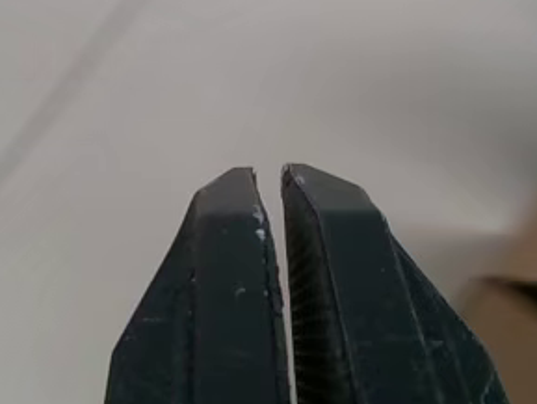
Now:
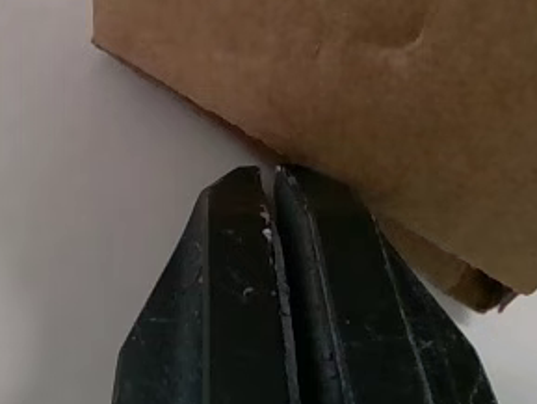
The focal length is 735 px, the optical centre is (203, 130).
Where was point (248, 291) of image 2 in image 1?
on the gripper
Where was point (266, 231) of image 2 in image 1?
on the gripper
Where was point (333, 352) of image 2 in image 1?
on the gripper
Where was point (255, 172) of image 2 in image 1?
on the gripper
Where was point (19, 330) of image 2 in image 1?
out of view
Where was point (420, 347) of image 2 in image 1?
on the gripper
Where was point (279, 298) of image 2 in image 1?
on the gripper
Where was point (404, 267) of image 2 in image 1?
on the gripper
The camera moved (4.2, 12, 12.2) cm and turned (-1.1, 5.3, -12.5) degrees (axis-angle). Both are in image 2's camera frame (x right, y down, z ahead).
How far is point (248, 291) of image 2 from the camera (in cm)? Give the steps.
In image 1: it moves with the camera, so can't triangulate
Depth by eye ≈ 6.7 cm
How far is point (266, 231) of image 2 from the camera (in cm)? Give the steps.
In image 1: it moves with the camera, so can't triangulate
Depth by eye ≈ 7.3 cm
